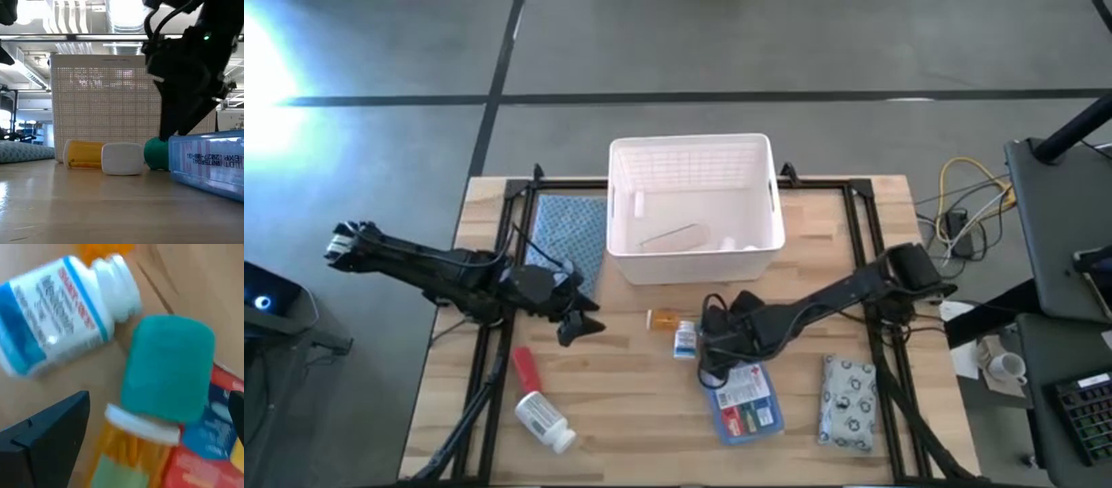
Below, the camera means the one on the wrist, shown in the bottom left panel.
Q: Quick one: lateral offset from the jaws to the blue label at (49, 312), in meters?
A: left by 0.061m
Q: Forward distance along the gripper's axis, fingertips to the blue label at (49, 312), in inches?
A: approximately 1.0in
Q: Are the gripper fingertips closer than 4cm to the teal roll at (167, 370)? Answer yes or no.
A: yes
